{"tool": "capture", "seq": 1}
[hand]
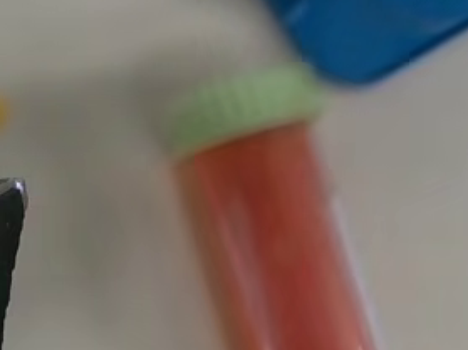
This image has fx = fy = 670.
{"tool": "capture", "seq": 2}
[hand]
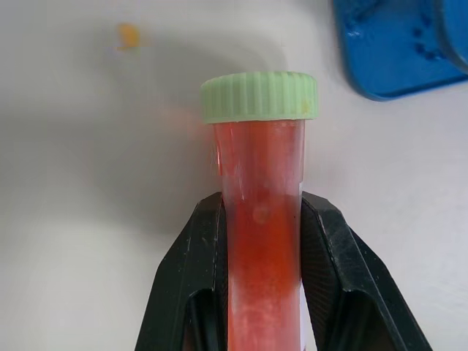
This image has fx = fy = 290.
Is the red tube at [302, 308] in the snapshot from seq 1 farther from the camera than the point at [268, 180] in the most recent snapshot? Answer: yes
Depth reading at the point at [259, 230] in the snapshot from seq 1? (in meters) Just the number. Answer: 0.14
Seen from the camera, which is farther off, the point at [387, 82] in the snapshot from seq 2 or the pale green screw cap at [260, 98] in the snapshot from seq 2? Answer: point at [387, 82] in the snapshot from seq 2
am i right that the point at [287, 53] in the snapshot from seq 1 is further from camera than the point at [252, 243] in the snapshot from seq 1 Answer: yes
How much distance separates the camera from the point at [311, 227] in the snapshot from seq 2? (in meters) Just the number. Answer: 0.08
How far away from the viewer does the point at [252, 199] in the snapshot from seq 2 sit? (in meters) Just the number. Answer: 0.08
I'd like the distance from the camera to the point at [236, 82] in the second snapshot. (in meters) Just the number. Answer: 0.07
